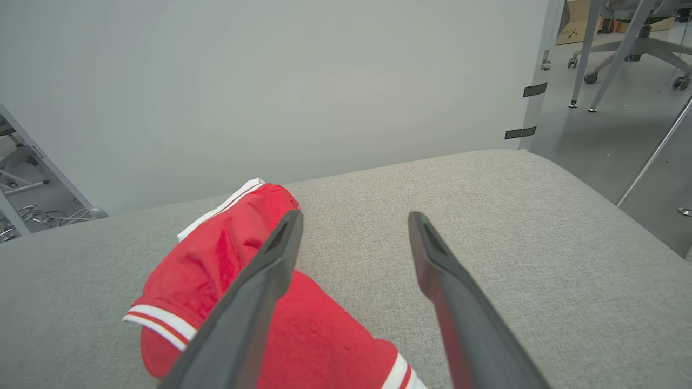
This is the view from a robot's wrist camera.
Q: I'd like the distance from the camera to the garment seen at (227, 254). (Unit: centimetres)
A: 22.1
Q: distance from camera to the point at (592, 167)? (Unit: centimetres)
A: 98.5
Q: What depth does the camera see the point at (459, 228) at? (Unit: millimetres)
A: 288
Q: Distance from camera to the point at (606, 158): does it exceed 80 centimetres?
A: Yes
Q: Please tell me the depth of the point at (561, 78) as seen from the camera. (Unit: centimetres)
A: 170.4
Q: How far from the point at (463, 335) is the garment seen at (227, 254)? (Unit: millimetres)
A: 205
